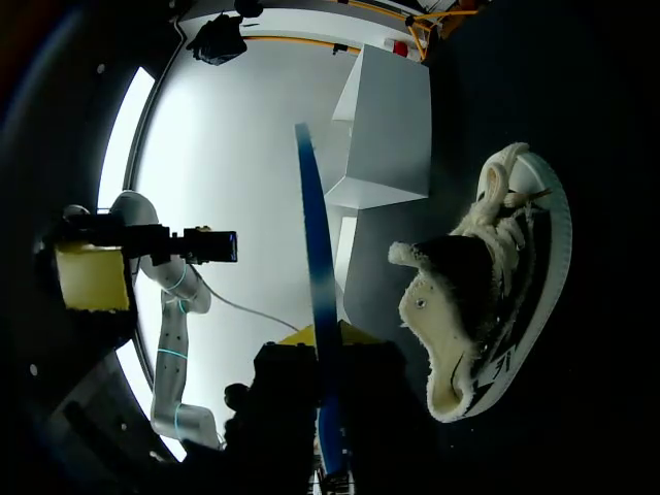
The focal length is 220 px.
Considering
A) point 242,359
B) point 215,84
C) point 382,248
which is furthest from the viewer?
point 242,359

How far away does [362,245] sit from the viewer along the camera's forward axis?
626 mm

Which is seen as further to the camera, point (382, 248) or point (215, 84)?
point (215, 84)

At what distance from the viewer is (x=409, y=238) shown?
0.37m

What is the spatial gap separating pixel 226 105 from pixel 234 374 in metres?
2.27

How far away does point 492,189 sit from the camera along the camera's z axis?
0.11 metres

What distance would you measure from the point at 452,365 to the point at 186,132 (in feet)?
6.33

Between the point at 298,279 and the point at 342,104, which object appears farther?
the point at 298,279

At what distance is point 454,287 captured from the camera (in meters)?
0.09

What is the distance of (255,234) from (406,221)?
4.260ft

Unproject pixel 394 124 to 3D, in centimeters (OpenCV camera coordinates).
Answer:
(9.9, -19.4, 29.7)

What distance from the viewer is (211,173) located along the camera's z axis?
134.7 cm

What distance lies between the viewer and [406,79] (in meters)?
0.29

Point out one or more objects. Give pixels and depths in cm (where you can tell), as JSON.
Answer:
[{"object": "insole", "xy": [318, 299]}, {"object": "shoe", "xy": [485, 299], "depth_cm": 9.4}]

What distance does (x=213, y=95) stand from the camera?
3.922 ft

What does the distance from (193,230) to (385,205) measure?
433 millimetres

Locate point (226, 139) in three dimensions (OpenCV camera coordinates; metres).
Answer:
(-0.770, -0.771, 1.306)

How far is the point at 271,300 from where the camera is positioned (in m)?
1.60
